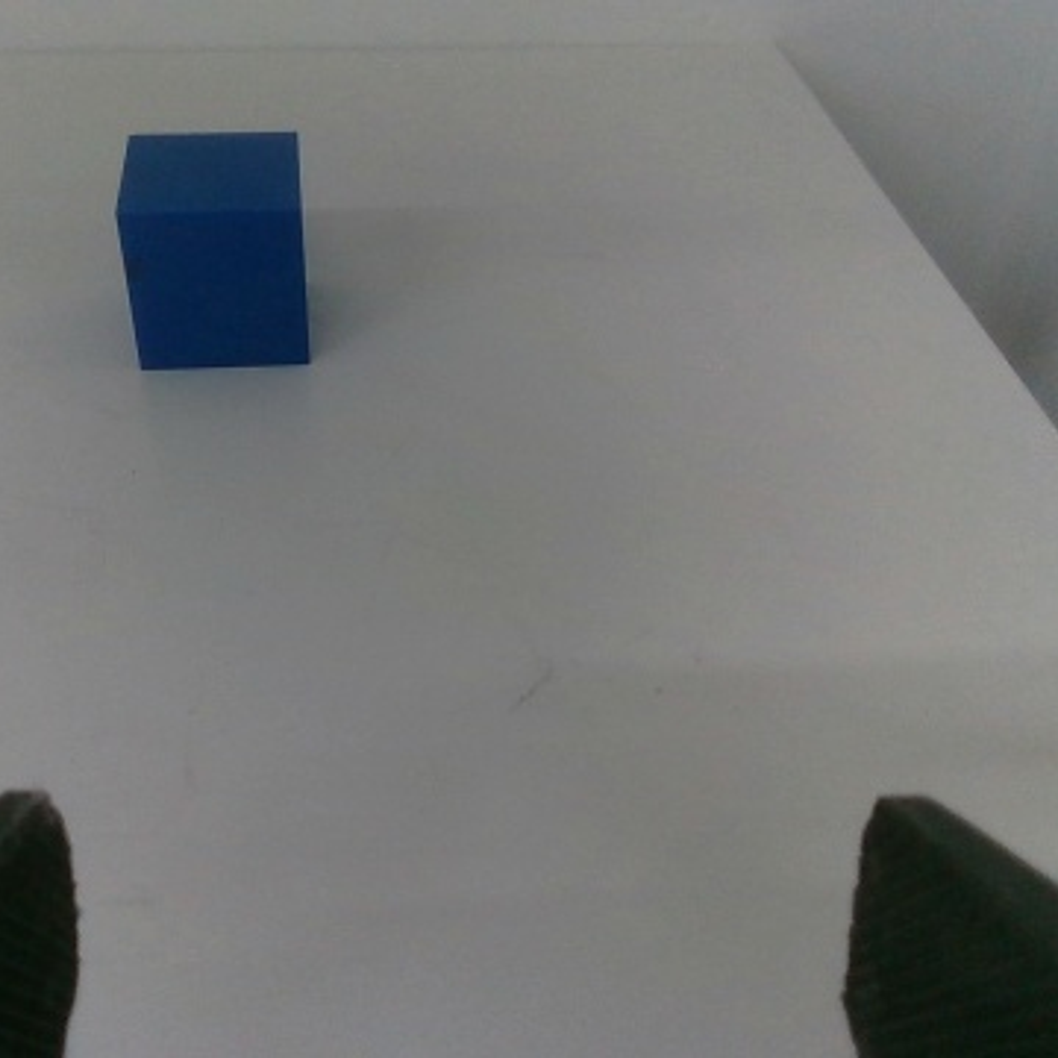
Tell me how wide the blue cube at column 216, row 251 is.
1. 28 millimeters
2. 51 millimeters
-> 2
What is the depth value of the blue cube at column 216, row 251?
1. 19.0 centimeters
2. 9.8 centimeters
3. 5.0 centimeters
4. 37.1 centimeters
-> 4
